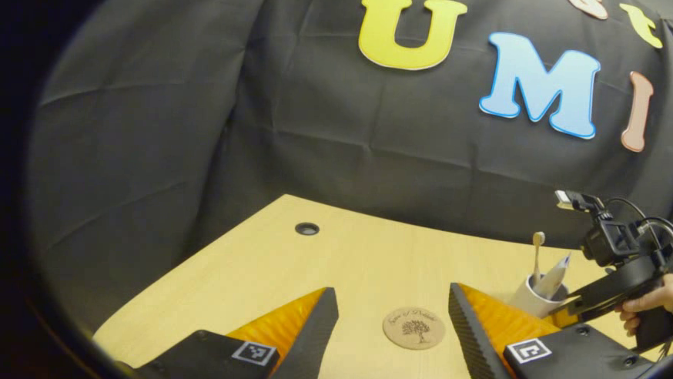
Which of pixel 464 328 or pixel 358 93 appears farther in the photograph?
pixel 358 93

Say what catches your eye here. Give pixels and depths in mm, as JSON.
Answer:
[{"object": "table", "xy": [377, 260], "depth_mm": 508}]

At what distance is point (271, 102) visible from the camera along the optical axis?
2.683 ft

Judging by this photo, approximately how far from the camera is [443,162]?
69.4 centimetres

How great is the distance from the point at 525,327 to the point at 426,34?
842mm

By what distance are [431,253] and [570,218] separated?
1.922 feet

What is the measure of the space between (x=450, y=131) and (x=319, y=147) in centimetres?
42.4

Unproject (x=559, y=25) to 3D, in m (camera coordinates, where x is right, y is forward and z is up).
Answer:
(0.705, 0.381, 0.655)

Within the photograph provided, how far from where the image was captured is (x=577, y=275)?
39.0 centimetres

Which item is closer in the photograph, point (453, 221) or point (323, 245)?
point (323, 245)

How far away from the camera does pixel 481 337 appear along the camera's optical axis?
0.237ft

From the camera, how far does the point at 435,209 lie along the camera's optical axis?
74.4 cm

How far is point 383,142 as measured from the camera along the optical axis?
73.9cm

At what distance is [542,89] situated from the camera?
19.54 inches

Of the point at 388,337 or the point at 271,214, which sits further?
the point at 271,214

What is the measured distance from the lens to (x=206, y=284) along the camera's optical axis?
360 millimetres

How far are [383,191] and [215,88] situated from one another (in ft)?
2.46

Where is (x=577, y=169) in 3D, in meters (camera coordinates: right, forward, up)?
(0.772, 0.515, 0.069)
